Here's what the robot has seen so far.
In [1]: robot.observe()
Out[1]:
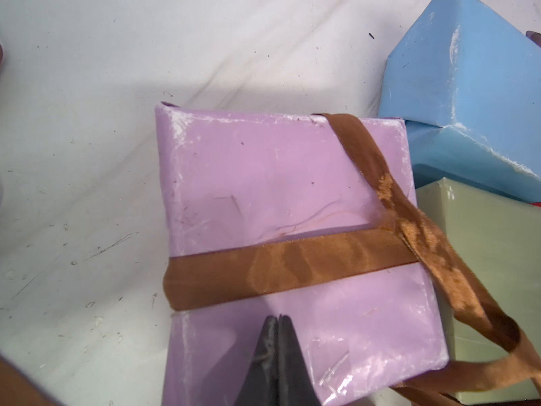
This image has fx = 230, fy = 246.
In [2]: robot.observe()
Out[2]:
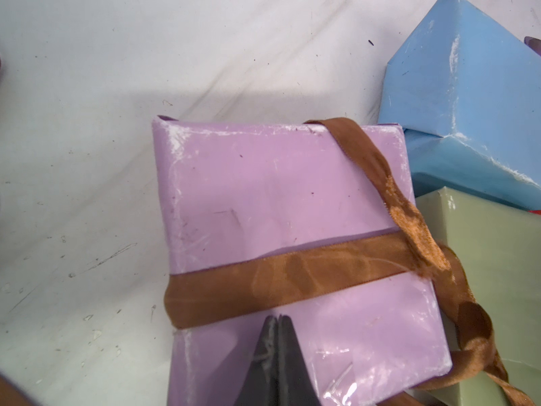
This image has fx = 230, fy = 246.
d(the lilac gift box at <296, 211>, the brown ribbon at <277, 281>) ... 0.031 m.
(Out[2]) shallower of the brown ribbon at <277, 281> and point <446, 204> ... The brown ribbon at <277, 281>.
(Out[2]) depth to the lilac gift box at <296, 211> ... 0.108 m.
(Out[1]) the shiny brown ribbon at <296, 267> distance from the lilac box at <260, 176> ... 0.042 m.
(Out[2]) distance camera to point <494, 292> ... 0.150 m.
